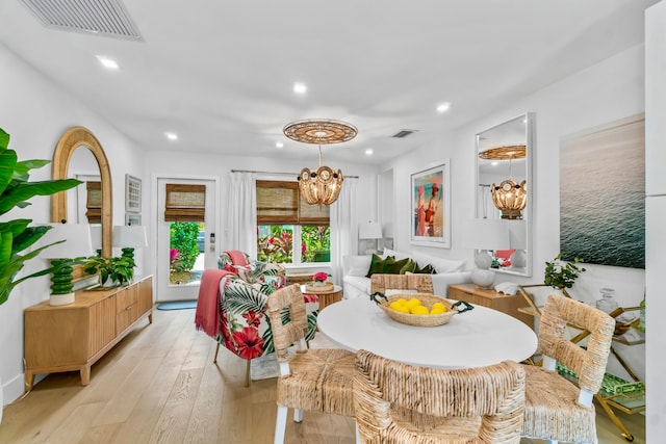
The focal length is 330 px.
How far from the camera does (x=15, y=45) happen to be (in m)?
2.25

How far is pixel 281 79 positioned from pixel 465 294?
8.75ft

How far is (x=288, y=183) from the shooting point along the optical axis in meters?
6.00

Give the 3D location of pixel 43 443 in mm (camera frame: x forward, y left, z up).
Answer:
(1916, 1705, -1304)

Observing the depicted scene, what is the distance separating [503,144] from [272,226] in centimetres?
401

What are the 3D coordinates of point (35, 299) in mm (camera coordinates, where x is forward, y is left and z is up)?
(2611, 2382, -626)

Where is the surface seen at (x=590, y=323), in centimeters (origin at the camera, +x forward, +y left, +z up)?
(142, -112, -44)

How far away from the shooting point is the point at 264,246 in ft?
19.6

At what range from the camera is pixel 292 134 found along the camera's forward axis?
144 inches

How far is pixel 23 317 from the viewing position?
2.46m

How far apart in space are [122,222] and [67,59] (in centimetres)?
233

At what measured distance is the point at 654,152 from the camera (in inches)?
59.5

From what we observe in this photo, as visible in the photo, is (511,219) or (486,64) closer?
(486,64)

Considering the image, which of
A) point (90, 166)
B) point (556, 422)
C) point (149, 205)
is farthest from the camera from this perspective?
point (149, 205)

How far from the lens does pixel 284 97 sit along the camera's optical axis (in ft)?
10.2

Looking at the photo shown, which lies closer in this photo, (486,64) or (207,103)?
(486,64)

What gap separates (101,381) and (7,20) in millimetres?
2626

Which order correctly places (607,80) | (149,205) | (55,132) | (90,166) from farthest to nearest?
(149,205) → (90,166) → (55,132) → (607,80)

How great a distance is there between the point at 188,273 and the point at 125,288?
7.37ft

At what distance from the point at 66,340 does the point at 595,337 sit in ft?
11.3

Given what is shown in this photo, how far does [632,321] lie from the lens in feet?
6.93

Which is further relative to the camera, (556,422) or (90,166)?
(90,166)

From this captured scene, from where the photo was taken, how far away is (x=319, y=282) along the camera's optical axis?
419cm
